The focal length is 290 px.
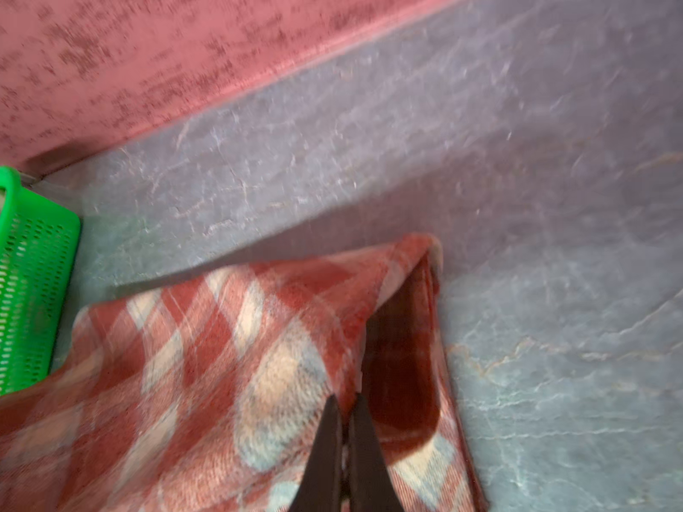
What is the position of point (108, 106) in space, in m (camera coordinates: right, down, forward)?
(-0.343, -0.207, 0.415)

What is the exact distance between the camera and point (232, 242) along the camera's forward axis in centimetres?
32.4

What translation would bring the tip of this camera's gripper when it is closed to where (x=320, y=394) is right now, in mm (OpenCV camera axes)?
(-7, 3, 18)

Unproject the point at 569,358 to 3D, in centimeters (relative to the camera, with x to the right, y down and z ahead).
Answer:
(14.8, 6.2, 18.9)

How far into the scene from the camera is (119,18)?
295 millimetres

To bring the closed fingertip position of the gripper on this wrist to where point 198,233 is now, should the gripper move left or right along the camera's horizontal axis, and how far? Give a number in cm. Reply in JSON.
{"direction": "left", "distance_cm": 17.2}

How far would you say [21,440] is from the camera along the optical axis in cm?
26.1

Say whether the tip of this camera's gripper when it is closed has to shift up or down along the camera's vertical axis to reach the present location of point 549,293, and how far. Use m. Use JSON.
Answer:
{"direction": "up", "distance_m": 0.024}

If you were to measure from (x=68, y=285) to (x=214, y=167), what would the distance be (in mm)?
306

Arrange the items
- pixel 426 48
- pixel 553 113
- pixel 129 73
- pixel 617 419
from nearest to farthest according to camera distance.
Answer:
pixel 617 419 → pixel 553 113 → pixel 426 48 → pixel 129 73

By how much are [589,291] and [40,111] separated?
691 mm

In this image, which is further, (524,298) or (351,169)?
(351,169)

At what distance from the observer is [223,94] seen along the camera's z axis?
38.0cm

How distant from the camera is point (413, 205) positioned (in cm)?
24.8

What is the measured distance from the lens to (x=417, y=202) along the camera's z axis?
0.811 ft

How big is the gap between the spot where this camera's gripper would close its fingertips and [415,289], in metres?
0.12

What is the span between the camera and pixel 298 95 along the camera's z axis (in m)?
0.33

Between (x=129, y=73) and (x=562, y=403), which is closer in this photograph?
(x=562, y=403)

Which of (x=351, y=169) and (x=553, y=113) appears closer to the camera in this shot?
(x=553, y=113)

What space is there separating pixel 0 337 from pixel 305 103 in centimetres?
46.4

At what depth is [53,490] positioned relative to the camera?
0.808 feet

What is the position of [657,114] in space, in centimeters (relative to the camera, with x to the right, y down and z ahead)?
(21.3, -8.9, 19.3)

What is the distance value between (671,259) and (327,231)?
239 mm

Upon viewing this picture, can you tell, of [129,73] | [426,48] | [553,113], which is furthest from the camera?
[129,73]

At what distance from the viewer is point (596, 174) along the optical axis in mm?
200

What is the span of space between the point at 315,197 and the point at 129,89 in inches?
12.82

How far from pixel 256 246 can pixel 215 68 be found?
9.13 inches
